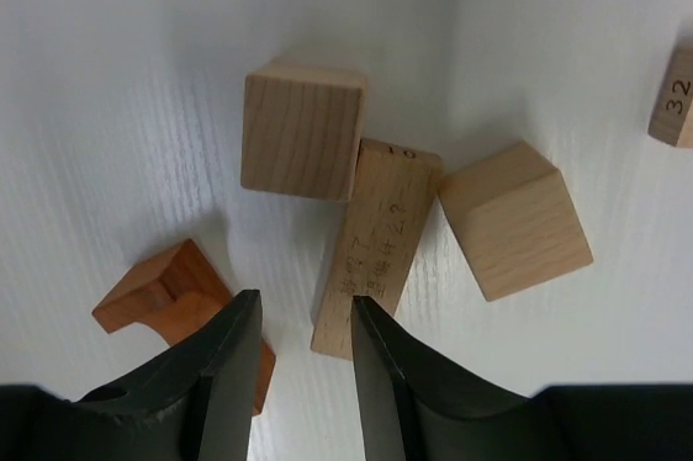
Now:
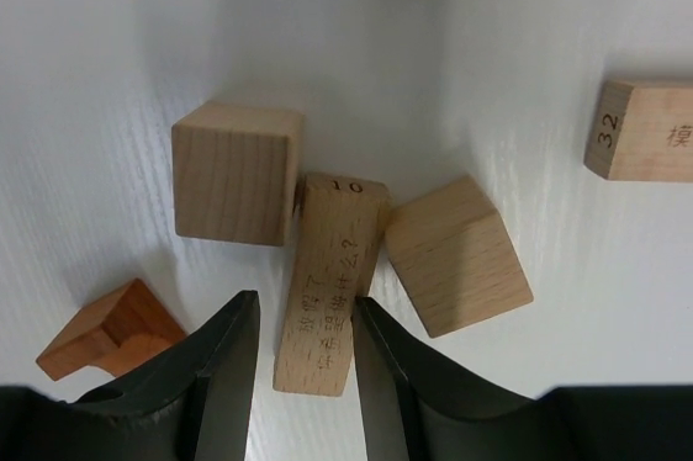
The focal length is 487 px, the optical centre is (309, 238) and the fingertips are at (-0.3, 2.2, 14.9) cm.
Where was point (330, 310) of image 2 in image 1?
[373, 274]
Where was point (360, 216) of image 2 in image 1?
[410, 182]
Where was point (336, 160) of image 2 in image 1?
[391, 126]
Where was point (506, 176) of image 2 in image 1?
[566, 143]
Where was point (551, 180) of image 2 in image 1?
[613, 148]
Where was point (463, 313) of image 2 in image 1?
[520, 275]
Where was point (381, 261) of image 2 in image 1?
[435, 225]
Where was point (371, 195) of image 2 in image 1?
[424, 162]
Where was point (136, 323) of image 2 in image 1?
[189, 280]
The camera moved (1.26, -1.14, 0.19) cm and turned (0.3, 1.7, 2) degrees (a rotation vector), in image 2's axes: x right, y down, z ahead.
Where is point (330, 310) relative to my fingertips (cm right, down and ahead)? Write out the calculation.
Match in image 1: (373, 274)
Lens distortion: small
Corrected for the turn = (373, 274) rotated by (-0.3, -1.7, -2) degrees = (360, 274)
Disparity in y = 274 - 310 = -36 px
Pixels from centre = 274 - 238 = 36 px
Depth = (focal length * move down - pixels from centre * move ahead) / disparity = (487 * (-1.14) - 36 * 0.19) / (-36) = (-555.18 - 6.84) / (-36) = -562.02 / (-36) = 15.6 cm
Right of the camera = (x - centre x) * depth / focal length = (330 - 309) * 15.6 / 487 = 0.7 cm
Down from the camera = (y - centre y) * depth / focal length = (310 - 238) * 15.6 / 487 = 2.3 cm
From the fingertips = (right, down, depth) - fingertips = (0.7, 2.3, 15.6) - (-0.3, 2.2, 14.9) = (1.0, 0.1, 0.7) cm
Would the fingertips close on that exact spot? yes
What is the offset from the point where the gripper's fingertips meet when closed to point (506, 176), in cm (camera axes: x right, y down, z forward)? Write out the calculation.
Match in image 1: (566, 143)
Lens distortion: small
Corrected for the turn = (566, 143) rotated by (-0.3, -1.7, -2) degrees = (544, 139)
Disparity in x = 544 - 506 = 38 px
Pixels from centre = 544 - 309 = 235 px
Depth = (focal length * move right - pixels from centre * move ahead) / disparity = (487 * 1.26 - 235 * 0.19) / 38 = (613.62 - 44.65) / 38 = 568.97 / 38 = 15.0 cm
Right of the camera = (x - centre x) * depth / focal length = (506 - 309) * 15.0 / 487 = 6.1 cm
Down from the camera = (y - centre y) * depth / focal length = (176 - 238) * 15.0 / 487 = -1.9 cm
From the fingertips = (right, down, depth) - fingertips = (6.1, -1.9, 15.0) - (-0.3, 2.2, 14.9) = (6.4, -4.1, 0.1) cm
Would the fingertips close on that exact spot? no
